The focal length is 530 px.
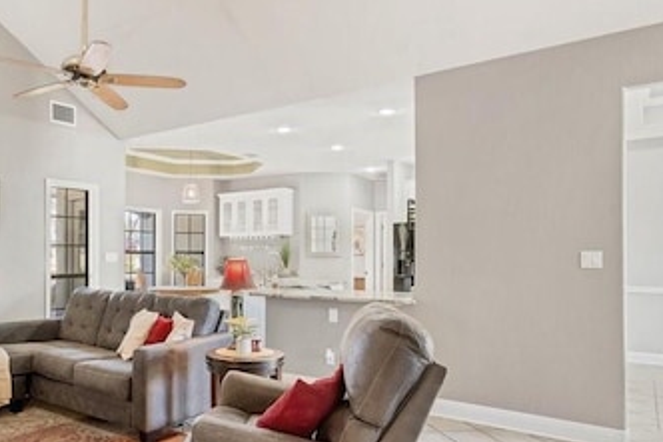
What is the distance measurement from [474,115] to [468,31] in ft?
1.96

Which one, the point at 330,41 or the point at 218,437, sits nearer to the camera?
the point at 218,437

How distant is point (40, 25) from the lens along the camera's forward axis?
15.6 ft

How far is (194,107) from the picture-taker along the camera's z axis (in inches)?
206

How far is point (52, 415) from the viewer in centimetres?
367

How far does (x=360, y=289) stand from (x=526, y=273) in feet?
7.14

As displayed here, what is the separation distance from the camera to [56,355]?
3638 mm

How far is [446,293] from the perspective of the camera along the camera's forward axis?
14.3 feet

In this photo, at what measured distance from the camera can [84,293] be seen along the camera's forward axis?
449 centimetres

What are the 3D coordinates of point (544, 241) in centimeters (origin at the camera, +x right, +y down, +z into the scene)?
(141, 16, 410)

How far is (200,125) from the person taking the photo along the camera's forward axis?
5.57m

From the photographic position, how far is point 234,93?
4977 millimetres

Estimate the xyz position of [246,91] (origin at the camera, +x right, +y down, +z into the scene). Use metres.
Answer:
(-0.82, -1.18, 4.93)

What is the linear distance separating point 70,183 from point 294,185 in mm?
4624

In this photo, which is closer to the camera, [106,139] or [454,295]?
[454,295]

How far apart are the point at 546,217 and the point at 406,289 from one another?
3.26 metres

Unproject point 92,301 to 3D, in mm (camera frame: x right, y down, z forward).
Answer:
(-2134, 709, 4388)

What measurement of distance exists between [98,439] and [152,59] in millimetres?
3378

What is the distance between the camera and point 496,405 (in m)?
4.16

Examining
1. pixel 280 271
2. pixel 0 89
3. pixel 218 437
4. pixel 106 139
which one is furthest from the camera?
pixel 280 271

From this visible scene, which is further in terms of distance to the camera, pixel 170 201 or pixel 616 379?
pixel 170 201

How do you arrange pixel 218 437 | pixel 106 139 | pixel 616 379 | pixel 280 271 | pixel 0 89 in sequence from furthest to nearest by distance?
1. pixel 280 271
2. pixel 106 139
3. pixel 0 89
4. pixel 616 379
5. pixel 218 437

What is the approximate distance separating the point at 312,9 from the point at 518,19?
4.50 feet
